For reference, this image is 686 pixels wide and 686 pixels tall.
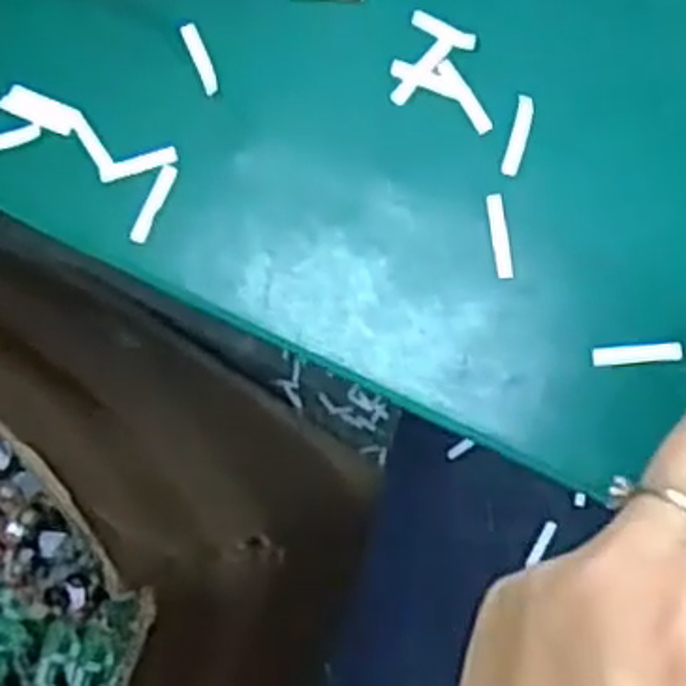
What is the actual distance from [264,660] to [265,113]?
45.7 cm

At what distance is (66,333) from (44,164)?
0.354 metres

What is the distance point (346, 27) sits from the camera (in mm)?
290

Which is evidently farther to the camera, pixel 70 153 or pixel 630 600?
pixel 70 153

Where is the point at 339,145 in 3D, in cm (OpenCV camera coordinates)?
(-0.1, -5.0, 29.1)

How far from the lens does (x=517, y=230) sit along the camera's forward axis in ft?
0.925

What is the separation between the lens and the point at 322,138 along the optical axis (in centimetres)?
29.1

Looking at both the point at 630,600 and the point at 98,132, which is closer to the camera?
the point at 630,600

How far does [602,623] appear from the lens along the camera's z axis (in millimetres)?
216

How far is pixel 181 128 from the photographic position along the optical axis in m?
0.298

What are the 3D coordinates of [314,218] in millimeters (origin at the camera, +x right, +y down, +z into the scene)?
(-7, -31, 292)

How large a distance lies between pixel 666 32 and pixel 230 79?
4.37 inches

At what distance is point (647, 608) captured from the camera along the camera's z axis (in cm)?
21.0

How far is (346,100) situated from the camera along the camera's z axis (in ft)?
0.951

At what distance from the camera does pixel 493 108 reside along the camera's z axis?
28.3 centimetres

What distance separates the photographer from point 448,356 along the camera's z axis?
285 millimetres

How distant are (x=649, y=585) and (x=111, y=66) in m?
0.187

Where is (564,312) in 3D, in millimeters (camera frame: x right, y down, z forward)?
(54, -7, 280)

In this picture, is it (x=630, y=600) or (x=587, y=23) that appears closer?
(x=630, y=600)

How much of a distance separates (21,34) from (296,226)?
9.1 centimetres

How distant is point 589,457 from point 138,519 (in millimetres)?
319
